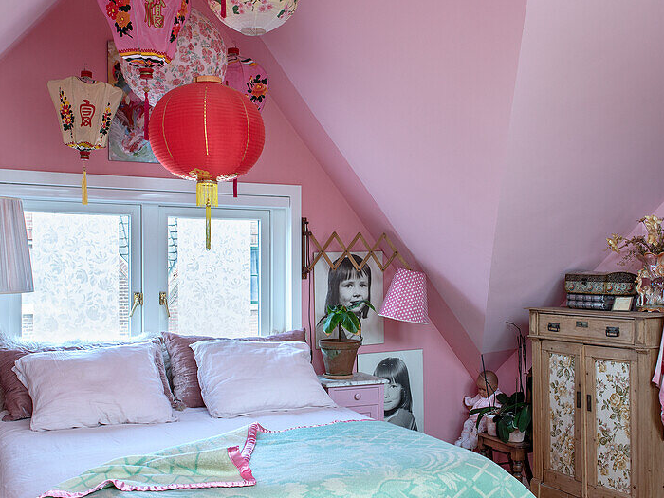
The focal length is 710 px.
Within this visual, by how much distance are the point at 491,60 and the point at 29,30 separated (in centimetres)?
229

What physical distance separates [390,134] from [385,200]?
568 mm

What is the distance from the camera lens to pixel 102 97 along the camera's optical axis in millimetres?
3265

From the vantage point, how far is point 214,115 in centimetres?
256

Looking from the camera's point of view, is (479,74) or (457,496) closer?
(457,496)

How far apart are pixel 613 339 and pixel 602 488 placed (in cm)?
73

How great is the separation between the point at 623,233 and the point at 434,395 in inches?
60.8

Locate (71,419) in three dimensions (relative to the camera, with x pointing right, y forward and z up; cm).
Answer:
(-110, 299, -72)

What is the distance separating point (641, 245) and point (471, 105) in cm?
121

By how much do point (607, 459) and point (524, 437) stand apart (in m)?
0.71

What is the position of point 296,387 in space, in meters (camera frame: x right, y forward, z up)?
(-0.17, 3.41, -0.67)

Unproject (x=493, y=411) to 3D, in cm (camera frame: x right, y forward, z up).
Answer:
(96, 420, -96)

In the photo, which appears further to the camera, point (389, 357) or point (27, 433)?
point (389, 357)

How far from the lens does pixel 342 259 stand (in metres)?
4.30

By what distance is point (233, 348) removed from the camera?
356 cm

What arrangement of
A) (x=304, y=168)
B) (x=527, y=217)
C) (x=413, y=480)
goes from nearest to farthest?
1. (x=413, y=480)
2. (x=527, y=217)
3. (x=304, y=168)

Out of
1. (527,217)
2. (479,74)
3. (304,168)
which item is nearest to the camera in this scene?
(479,74)

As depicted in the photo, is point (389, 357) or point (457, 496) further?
point (389, 357)

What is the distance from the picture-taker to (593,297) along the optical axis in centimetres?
357

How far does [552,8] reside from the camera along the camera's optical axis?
2.42 m

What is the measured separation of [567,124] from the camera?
2934mm

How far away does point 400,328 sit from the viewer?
4.47 m

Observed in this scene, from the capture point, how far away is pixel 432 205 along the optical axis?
3.63 meters
